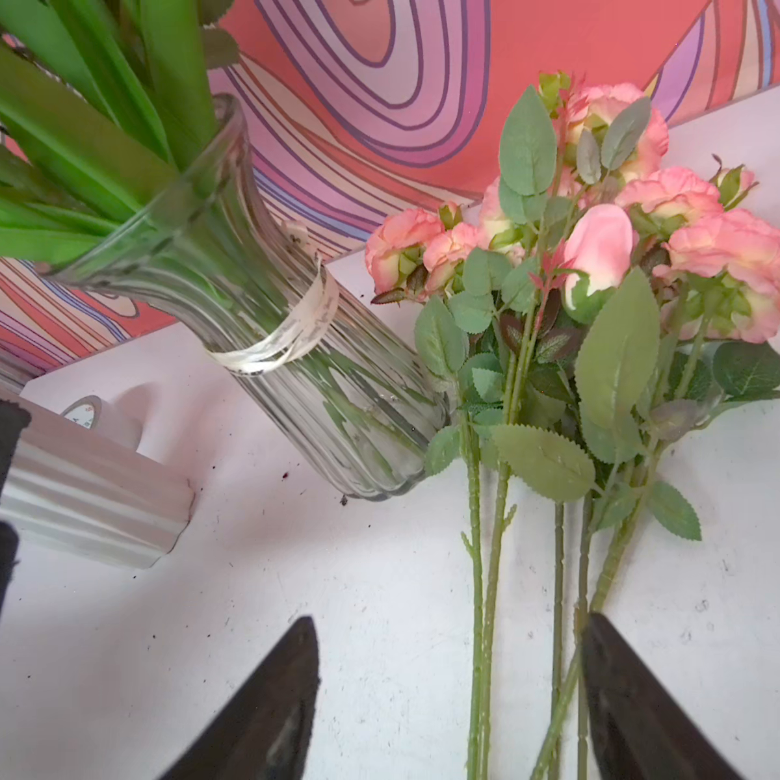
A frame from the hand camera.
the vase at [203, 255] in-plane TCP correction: left 0.098 m, then up 0.056 m
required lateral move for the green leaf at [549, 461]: right
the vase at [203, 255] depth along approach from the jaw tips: 0.109 m
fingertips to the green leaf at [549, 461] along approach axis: 0.125 m
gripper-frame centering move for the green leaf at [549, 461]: right 0.049 m, then down 0.045 m
